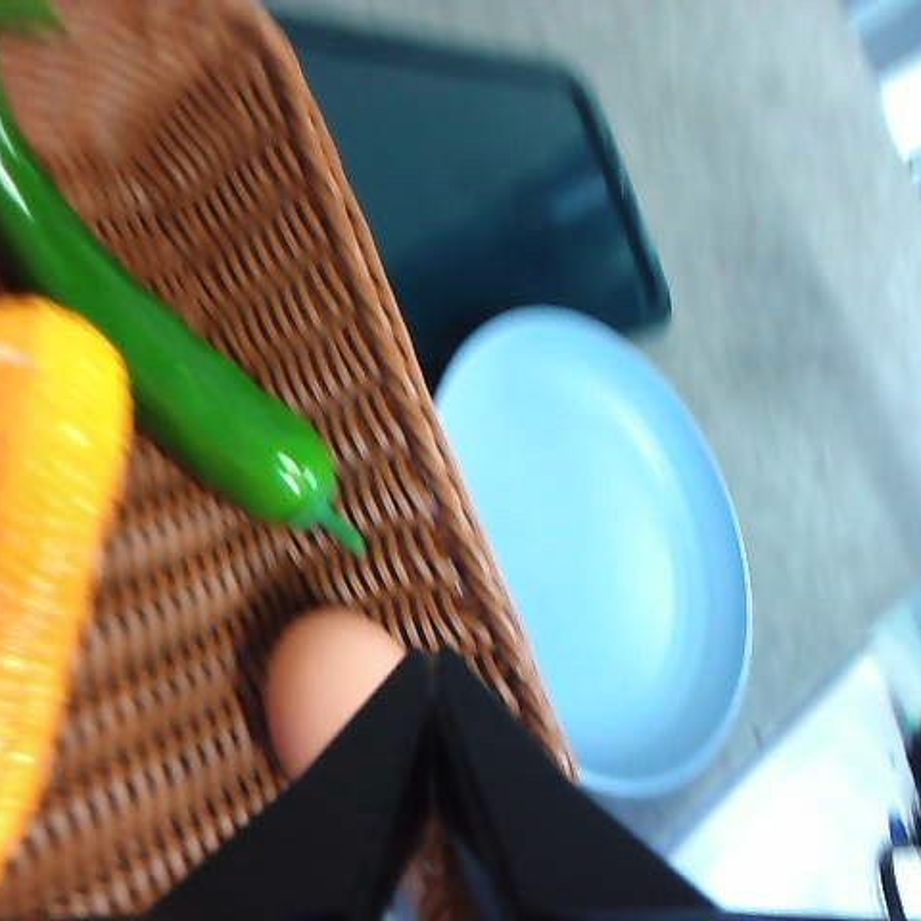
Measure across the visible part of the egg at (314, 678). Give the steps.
Actual size ≈ 4.1 cm
Edge pixels: (270, 729), (368, 618)
Size in the image = √((368 - 270)² + (729 - 618)²) = 148 px
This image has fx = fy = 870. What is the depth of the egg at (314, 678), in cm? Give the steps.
Distance = focal length · actual size / size in the image = 870 · 4.1 / 148 = 24.1 cm
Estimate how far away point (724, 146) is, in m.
0.623
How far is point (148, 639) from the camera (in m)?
0.248
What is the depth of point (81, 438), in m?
0.201
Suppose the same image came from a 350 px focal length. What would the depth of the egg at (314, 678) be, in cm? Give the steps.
Distance = focal length · actual size / size in the image = 350 · 4.1 / 148 = 9.7 cm
